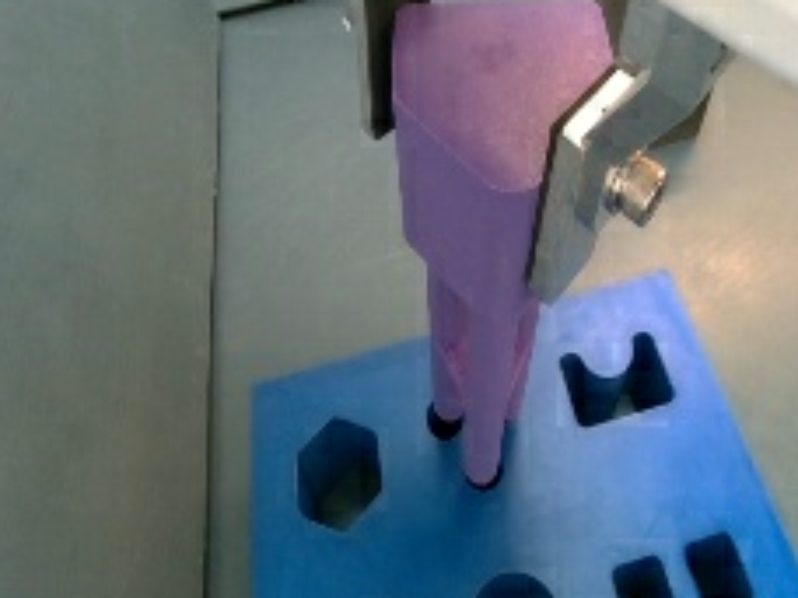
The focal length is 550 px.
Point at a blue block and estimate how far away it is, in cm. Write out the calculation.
Location: (656, 554)
Opposite edges: (253, 503), (771, 503)
Size in pixels = 771 - 253 = 518 px
Real size ≈ 23.6 cm
Distance = focal length * real size / size in pixels = 550 * 23.6 / 518 = 25.1 cm
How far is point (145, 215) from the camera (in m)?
0.354
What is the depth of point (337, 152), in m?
0.433
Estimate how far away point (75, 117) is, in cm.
34.4
